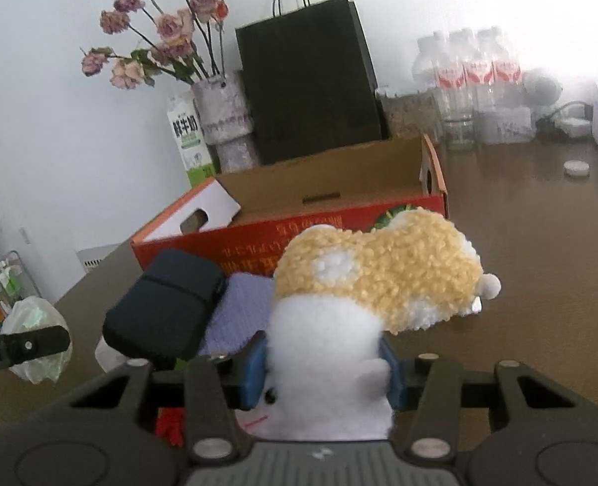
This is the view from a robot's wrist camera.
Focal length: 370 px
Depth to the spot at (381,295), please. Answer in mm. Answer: 132 millimeters
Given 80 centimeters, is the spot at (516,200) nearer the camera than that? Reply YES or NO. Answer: YES
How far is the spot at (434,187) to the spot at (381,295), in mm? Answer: 245 millimeters
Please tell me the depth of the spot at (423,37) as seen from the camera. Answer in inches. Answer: 26.5 inches
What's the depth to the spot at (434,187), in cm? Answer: 34.3 centimeters
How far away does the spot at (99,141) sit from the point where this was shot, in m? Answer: 1.051 meters
